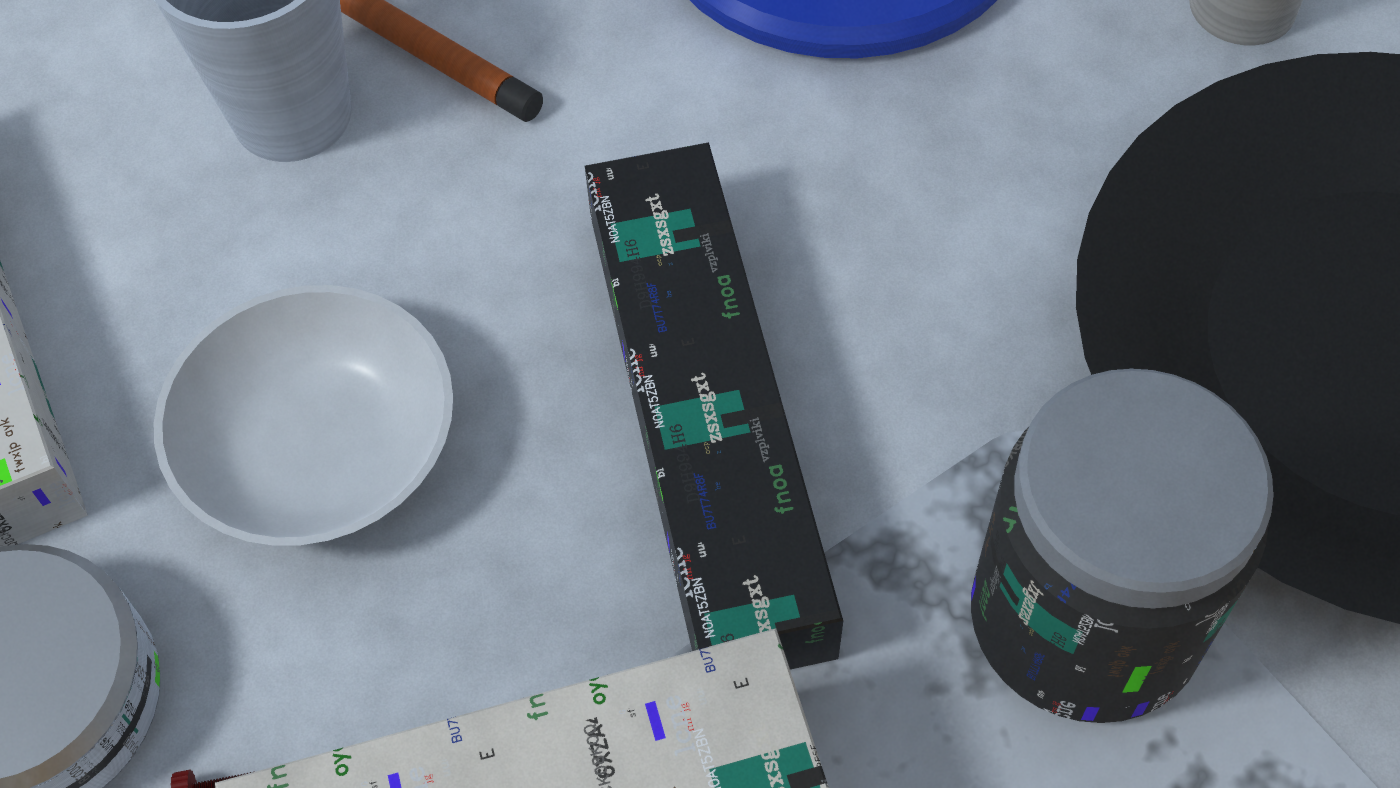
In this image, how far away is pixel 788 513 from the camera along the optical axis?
0.586 m

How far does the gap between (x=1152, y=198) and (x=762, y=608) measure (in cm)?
22.5

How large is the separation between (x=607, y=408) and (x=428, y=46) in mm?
176

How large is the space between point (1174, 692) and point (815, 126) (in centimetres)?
26.2

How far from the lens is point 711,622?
56.8 centimetres

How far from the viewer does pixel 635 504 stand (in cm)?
62.8

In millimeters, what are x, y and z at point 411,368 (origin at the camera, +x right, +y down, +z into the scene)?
(-102, -9, 640)

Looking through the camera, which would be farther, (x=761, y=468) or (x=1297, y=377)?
(x=1297, y=377)

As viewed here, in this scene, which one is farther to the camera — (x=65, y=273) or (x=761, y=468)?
(x=65, y=273)

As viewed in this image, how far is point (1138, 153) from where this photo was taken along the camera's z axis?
0.669m

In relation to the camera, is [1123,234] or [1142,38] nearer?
[1123,234]

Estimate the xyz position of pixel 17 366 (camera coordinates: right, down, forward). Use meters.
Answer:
(-0.233, -0.009, 0.617)

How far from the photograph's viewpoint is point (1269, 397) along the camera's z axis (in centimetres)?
64.0

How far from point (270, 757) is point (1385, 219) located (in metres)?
0.445

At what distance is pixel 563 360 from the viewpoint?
0.657 meters

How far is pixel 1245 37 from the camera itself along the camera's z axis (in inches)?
28.36

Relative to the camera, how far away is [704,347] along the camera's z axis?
0.618 meters
